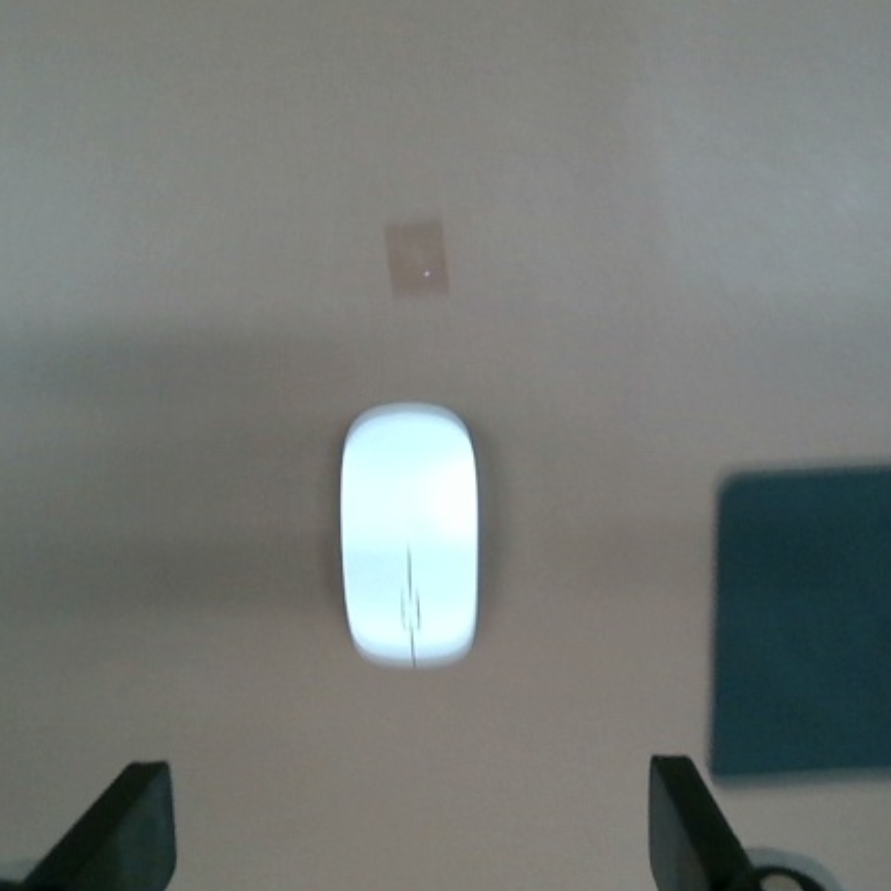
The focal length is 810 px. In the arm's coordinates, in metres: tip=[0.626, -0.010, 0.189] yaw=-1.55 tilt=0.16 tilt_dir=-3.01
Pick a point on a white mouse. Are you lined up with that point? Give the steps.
White mouse: pixel (410, 466)
Spot straight below the gripper: (432, 508)
Offset right in the image ≈ -0.010 m
Offset up in the image ≈ 0.017 m
Image right, in the arm's axes = (cos(yaw), sin(yaw)) = (cos(-1.55), sin(-1.55)) = (0.021, -1.000)
Image up, in the arm's axes = (-sin(yaw), cos(yaw)) = (1.000, 0.021)
Move = offset right · image right + offset up · image up = -0.010 · (0.021, -1.000) + 0.017 · (1.000, 0.021) = (0.017, 0.010) m
Goal = tip + move = (0.626, -0.010) + (0.017, 0.010) = (0.643, 0.000) m
Distance to move = √(0.017² + 0.010²) = 0.01972 m
Lined up (within 0.02 m)? 0.01972 < 0.02, so yes
